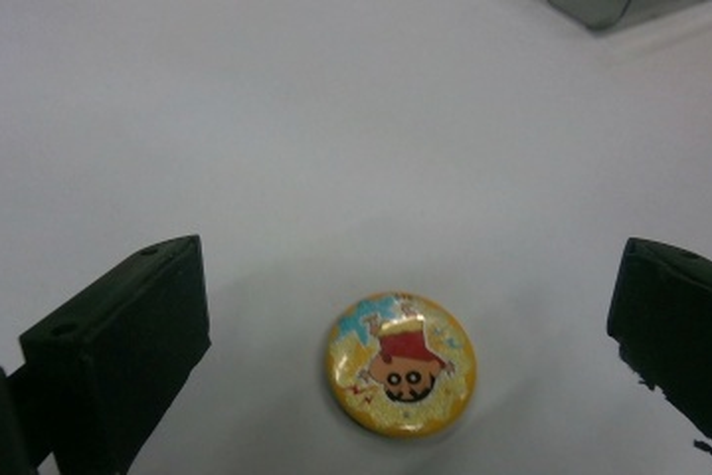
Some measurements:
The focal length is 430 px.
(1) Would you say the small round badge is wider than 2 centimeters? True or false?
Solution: true
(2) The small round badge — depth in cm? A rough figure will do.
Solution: 13 centimeters
